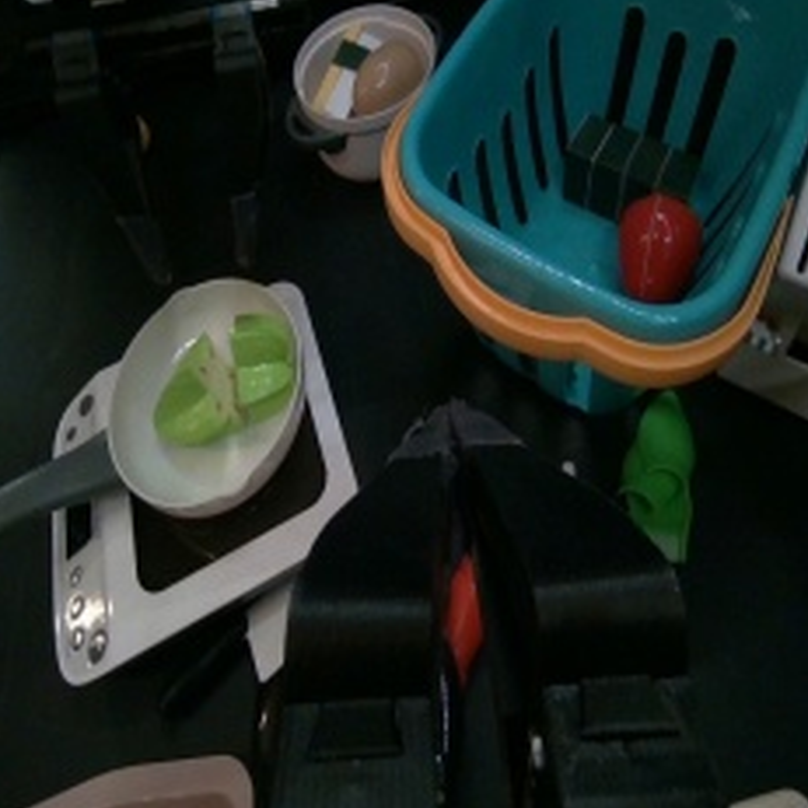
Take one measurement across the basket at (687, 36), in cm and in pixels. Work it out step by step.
True size ≈ 19.7 cm
Edges: (432, 82), (786, 205)
Size in the image = √((786 − 432)² + (205 − 82)²) = 375 px
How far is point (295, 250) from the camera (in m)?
0.48
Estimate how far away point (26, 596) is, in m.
0.35
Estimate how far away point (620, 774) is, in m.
0.06
